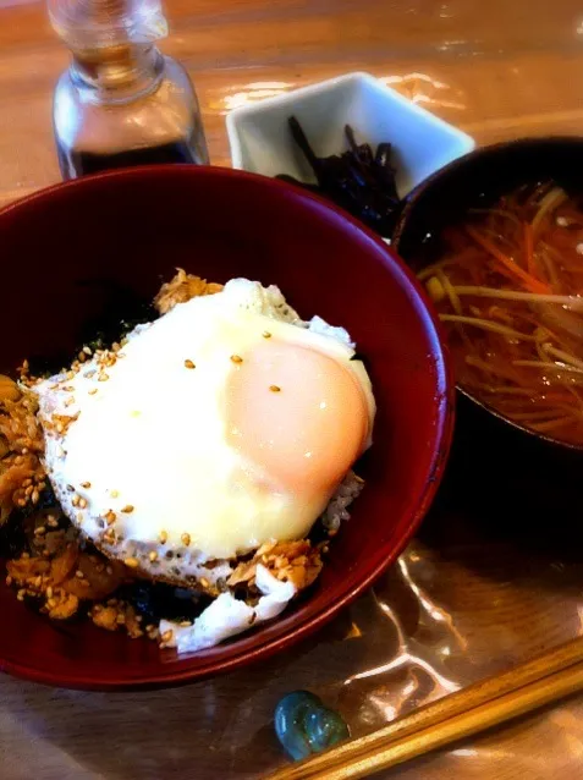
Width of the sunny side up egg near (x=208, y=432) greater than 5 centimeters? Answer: Yes
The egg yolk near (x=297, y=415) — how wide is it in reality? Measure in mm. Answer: 44 millimeters
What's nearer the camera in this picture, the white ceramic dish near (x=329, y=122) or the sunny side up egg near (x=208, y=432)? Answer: The sunny side up egg
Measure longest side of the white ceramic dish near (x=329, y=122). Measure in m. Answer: 0.090 meters
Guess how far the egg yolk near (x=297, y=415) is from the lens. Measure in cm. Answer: 33.3 centimeters
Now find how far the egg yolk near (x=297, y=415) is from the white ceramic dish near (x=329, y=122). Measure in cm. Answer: 15.7 centimeters
